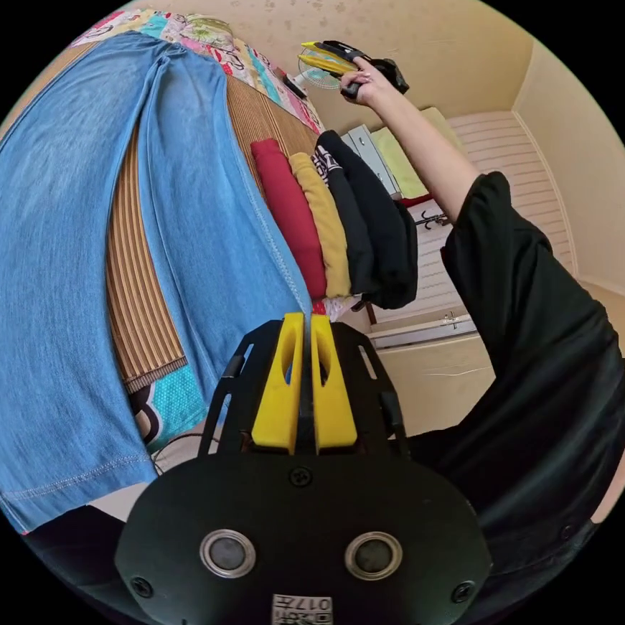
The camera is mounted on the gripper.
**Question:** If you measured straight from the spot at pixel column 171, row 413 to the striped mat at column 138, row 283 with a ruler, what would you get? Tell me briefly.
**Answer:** Just about 0.16 m.

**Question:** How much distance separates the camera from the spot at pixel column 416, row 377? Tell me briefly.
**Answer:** 1.42 m or so.

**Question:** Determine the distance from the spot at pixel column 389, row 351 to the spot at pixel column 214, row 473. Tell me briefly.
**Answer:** Just about 2.21 m.

